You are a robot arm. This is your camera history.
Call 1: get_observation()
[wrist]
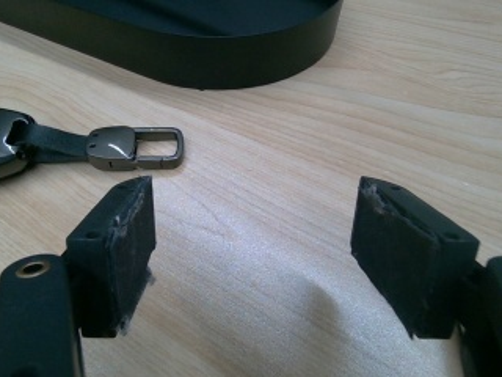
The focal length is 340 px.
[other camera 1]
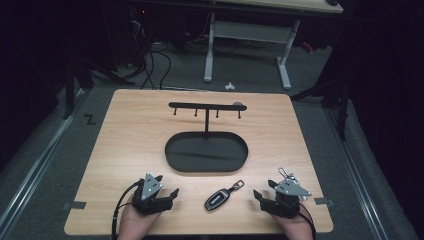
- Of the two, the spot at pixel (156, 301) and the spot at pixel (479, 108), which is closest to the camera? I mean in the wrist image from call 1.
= spot at pixel (156, 301)
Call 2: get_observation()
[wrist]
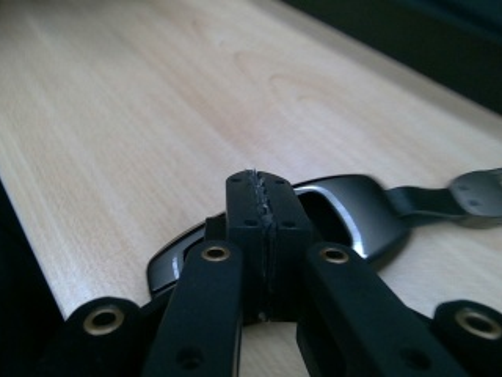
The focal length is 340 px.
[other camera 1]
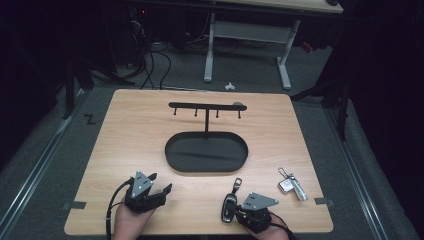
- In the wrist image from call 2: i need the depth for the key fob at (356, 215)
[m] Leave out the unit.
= 0.099
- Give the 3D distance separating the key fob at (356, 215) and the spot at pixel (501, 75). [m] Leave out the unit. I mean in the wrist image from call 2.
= 0.108
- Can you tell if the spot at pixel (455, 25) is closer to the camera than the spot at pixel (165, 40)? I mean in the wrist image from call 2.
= yes
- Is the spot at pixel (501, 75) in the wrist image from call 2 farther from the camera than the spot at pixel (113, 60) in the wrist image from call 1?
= no
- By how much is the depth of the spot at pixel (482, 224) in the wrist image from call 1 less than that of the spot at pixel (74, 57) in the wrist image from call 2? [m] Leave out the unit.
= 0.060
